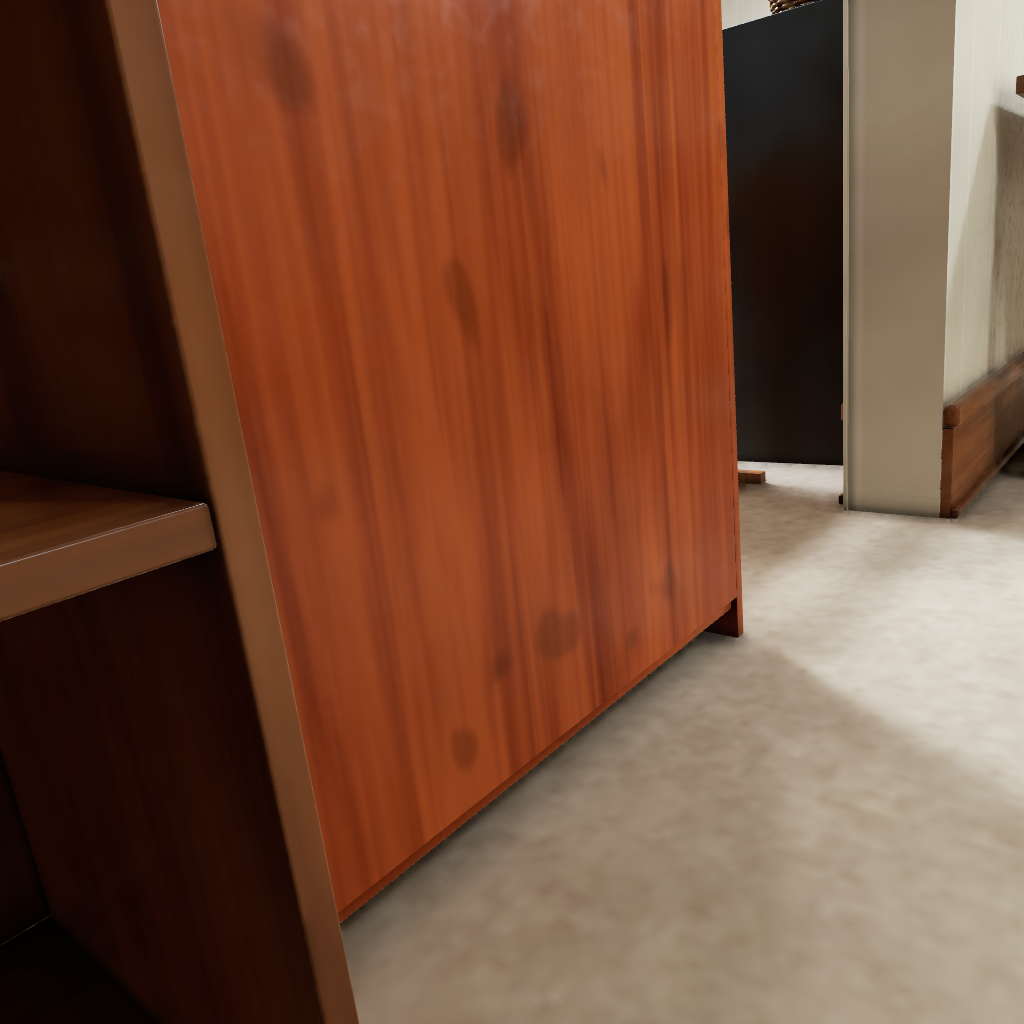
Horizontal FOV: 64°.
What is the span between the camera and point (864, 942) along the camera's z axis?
590 millimetres

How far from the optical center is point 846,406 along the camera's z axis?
4.978ft

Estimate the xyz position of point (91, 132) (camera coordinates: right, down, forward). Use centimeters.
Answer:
(-14.3, -12.9, 27.6)

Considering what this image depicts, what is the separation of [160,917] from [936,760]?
692 millimetres

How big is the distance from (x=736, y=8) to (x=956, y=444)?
666.1cm

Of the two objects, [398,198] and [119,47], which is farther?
[398,198]

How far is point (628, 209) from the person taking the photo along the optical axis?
798 mm

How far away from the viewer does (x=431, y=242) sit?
1.980 ft

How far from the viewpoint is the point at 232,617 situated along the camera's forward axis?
1.005 feet

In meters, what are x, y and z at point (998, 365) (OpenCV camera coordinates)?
(1.050, -0.316, 1.759)

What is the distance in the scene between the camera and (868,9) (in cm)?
132.9

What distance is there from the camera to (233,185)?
48.0cm

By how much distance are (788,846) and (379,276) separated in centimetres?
57.1

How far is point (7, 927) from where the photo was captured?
601 mm

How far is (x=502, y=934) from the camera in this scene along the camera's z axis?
0.64m

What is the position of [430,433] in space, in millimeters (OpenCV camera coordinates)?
(-62, -60, 620)

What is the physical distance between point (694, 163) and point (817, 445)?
118.5 centimetres

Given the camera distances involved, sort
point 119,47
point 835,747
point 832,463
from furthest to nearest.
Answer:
point 832,463 → point 835,747 → point 119,47

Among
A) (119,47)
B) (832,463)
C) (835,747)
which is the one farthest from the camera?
(832,463)

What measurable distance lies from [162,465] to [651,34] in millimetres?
720

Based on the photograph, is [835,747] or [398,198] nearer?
[398,198]

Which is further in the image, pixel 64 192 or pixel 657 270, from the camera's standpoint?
pixel 657 270

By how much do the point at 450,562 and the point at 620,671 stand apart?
30.0 cm
